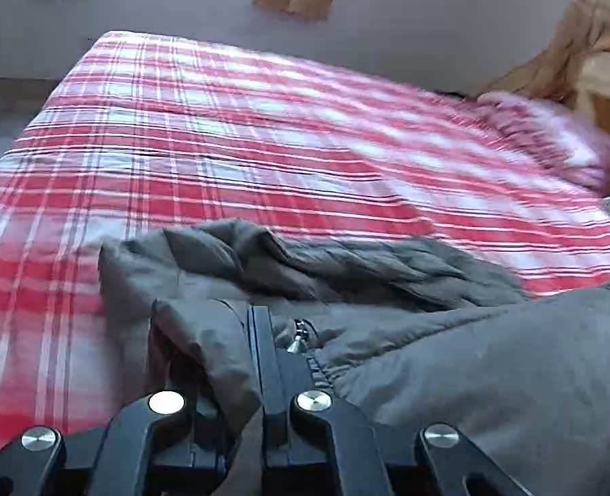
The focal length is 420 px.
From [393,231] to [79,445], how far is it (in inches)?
22.31

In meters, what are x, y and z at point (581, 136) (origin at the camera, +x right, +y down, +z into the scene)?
(1.084, -0.385, 1.299)

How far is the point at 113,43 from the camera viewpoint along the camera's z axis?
1.03 metres

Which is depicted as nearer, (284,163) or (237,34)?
(284,163)

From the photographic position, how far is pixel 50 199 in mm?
424

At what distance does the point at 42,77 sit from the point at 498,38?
256.4cm

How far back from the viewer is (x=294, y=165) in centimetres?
68.0

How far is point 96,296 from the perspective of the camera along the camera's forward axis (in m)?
0.34

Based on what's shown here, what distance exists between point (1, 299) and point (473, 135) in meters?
1.33

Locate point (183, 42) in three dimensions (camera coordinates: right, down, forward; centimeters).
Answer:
(-38.4, -67.9, 121.4)

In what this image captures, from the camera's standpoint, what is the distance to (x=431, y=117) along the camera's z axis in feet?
4.17

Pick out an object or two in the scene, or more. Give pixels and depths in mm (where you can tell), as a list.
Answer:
- bed (229,152): 643 mm
- grey padded jacket (499,355)

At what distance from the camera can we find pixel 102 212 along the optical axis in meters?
0.43

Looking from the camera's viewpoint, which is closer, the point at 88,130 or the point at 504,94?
the point at 88,130

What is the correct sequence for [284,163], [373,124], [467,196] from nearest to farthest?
[284,163], [467,196], [373,124]

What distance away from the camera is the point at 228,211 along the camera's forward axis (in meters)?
0.51

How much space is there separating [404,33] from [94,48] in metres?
1.88

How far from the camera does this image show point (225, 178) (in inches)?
22.61
